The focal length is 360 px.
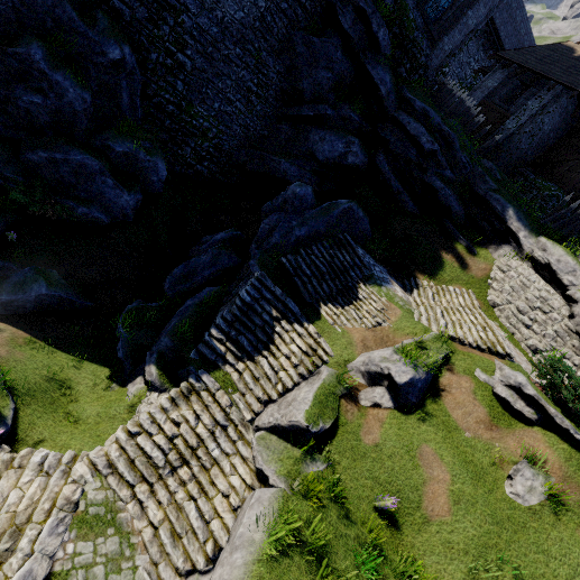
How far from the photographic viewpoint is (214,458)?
960 cm

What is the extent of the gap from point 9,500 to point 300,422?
22.0 feet

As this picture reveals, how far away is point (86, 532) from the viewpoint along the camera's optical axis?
7396 mm

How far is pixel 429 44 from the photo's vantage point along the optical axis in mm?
20080

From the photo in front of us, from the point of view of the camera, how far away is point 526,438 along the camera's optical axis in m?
11.5

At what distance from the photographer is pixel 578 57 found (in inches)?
925

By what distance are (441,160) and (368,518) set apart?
16730mm

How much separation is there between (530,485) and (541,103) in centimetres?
2269

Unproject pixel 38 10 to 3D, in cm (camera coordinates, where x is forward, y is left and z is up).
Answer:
(1202, 878, 974)

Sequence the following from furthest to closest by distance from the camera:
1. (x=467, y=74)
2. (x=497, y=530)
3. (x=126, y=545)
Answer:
1. (x=467, y=74)
2. (x=497, y=530)
3. (x=126, y=545)

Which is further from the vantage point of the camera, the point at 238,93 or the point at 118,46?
the point at 238,93

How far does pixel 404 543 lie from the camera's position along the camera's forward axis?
378 inches

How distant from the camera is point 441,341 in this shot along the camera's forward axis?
13489 millimetres

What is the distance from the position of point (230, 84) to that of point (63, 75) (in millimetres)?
7723

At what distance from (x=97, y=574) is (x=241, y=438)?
432 cm

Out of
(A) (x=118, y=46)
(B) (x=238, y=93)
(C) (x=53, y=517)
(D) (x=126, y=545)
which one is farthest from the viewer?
(B) (x=238, y=93)

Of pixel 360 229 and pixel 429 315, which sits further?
pixel 360 229

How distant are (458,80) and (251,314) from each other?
37.3 m

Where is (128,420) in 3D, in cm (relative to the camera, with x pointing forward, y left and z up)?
(977, 454, -364)

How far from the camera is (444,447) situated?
1113 cm

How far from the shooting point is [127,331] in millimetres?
12349

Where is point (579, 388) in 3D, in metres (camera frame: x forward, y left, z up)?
(11.68, -8.91, -3.06)

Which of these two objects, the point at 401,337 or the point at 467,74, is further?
the point at 467,74
